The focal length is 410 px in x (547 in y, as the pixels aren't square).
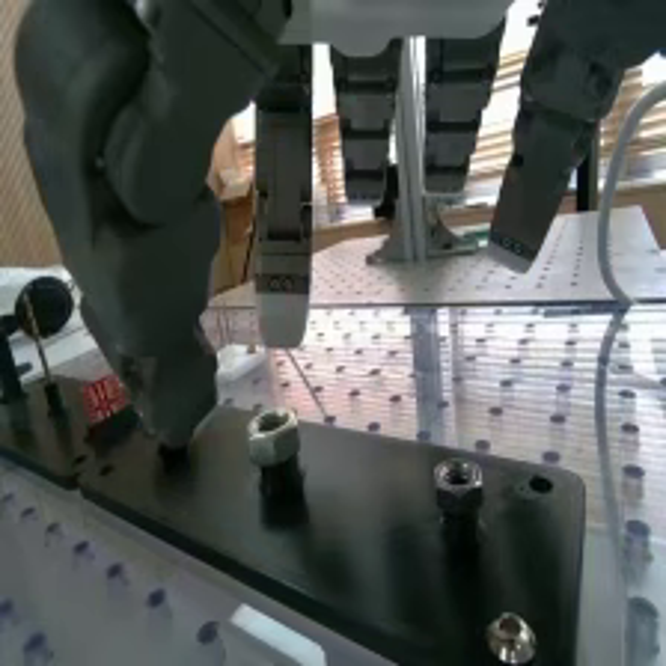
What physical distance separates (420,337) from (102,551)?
0.660ft

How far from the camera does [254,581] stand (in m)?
0.12

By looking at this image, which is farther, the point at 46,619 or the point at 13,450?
the point at 13,450

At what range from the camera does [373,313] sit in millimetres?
346

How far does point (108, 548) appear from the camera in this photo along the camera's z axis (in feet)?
0.49

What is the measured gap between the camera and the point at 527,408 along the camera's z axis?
0.583 feet

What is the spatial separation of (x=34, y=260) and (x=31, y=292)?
1.64 meters

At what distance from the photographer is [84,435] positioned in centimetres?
22.0

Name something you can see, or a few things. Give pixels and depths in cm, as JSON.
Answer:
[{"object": "black plate", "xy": [355, 542], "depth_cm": 12.3}, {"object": "silver hex nut", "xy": [275, 438], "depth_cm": 14.5}]

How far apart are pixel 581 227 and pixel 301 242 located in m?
0.49

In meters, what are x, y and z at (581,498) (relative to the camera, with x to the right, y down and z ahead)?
(0.073, 0.038, 0.121)

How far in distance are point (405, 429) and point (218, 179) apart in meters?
3.42

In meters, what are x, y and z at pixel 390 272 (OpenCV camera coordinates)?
(0.064, -0.053, 0.484)

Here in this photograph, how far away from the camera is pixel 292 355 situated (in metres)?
0.29

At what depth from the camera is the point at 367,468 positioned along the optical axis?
0.15 meters

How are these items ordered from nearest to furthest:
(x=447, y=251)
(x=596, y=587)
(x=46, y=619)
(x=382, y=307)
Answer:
(x=596, y=587)
(x=46, y=619)
(x=382, y=307)
(x=447, y=251)

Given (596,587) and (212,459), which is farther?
(212,459)

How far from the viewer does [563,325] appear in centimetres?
24.9
